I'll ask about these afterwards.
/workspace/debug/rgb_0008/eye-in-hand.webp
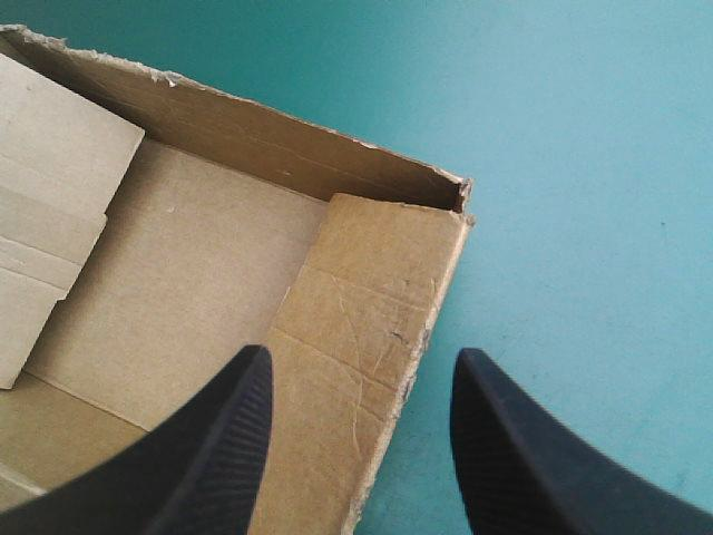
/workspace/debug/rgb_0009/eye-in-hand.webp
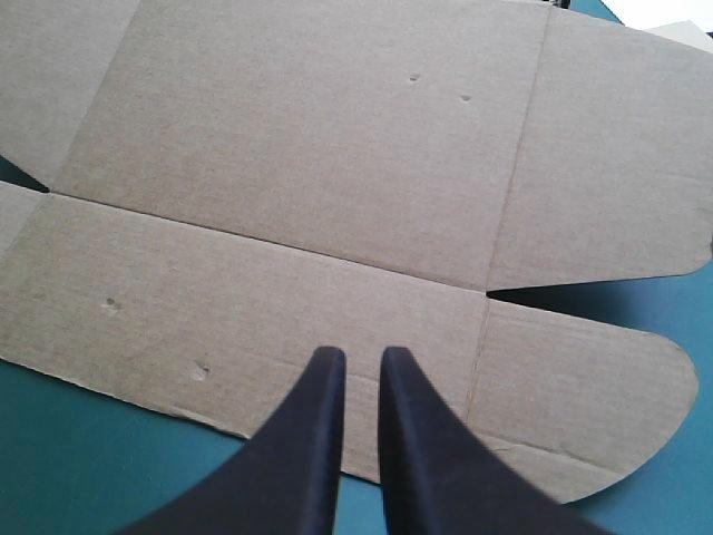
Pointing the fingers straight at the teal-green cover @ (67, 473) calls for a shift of 5.3 in to the left and 4.7 in down.
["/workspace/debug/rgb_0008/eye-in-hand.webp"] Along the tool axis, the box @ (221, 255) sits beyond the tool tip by 8.5 in.
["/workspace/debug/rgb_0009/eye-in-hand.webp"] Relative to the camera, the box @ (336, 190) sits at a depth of 12.2 in.
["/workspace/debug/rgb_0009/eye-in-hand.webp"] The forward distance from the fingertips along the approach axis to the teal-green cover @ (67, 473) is 3.9 in.
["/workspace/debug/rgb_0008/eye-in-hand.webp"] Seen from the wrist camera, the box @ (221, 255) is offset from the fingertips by 3.3 in to the left.
